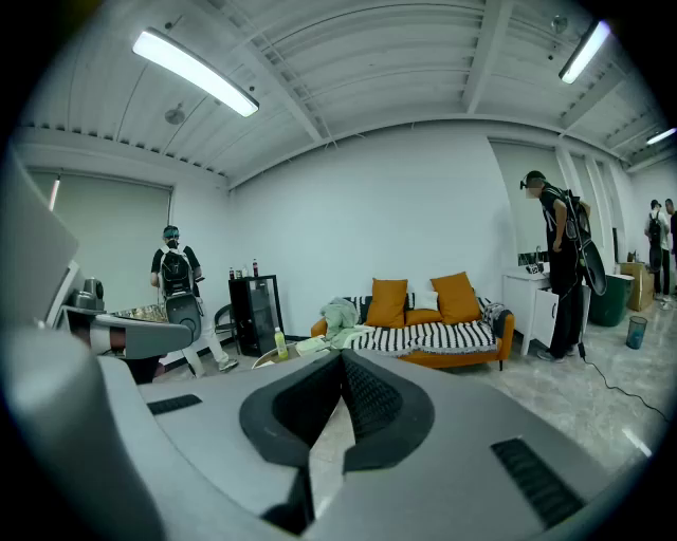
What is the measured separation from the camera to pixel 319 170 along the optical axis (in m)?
1.95

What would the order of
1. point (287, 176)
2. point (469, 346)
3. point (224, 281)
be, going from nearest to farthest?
1. point (469, 346)
2. point (287, 176)
3. point (224, 281)

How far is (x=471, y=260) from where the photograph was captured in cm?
145.7

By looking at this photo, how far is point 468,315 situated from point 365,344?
99.0cm

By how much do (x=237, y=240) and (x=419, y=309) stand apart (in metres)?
3.00

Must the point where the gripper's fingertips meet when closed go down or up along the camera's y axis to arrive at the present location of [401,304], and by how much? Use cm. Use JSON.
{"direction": "down", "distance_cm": 26.7}

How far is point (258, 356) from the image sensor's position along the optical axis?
5.991ft

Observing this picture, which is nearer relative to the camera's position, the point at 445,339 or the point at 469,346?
the point at 469,346

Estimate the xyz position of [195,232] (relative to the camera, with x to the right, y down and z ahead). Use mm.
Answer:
(-2202, -611, 1891)

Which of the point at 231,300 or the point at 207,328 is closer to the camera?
the point at 207,328

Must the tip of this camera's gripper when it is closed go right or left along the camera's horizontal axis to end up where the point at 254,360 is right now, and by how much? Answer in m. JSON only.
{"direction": "left", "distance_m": 1.108}

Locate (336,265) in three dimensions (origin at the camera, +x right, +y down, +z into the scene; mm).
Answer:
(-45, -92, 1973)

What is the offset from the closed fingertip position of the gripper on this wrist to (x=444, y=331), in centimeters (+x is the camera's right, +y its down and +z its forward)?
(91.2, 45.2, 109.4)

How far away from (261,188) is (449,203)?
2.69 m

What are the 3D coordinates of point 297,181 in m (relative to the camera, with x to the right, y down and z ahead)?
(-0.613, -1.321, 2.065)

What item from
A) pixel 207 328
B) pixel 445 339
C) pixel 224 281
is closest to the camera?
pixel 445 339

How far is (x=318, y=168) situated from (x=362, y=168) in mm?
609

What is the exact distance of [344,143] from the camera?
180.5 centimetres

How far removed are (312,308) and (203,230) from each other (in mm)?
2118

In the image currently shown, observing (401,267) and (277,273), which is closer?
(401,267)

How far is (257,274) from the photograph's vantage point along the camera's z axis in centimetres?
203.1

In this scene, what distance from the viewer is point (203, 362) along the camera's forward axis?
163.5 cm

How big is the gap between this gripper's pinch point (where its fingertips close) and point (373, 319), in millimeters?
1562

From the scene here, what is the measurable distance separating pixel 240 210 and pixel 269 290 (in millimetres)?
1681

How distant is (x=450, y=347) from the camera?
99.6 centimetres

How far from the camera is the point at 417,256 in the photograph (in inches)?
65.22

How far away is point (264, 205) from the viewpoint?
228.5 cm
